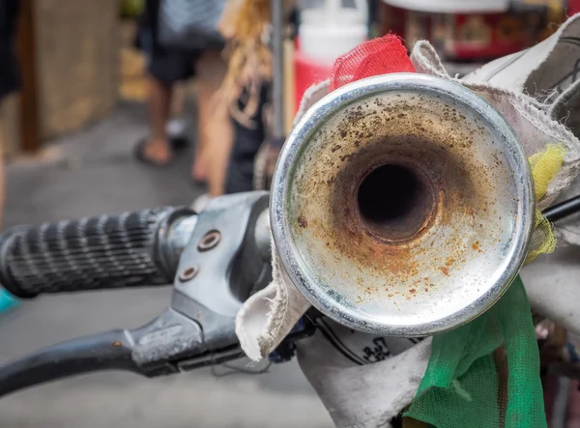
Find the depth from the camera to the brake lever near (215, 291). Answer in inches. Close to 17.3 inches.
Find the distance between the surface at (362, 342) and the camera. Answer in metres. About 0.441 metres from the camera.
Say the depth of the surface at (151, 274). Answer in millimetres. Estimated at 491 millimetres.
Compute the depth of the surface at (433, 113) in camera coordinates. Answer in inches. Depth: 15.0 inches.
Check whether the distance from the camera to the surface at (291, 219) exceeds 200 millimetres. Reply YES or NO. YES
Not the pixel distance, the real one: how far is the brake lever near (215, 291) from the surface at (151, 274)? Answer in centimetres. Somewhere around 5.9 centimetres.
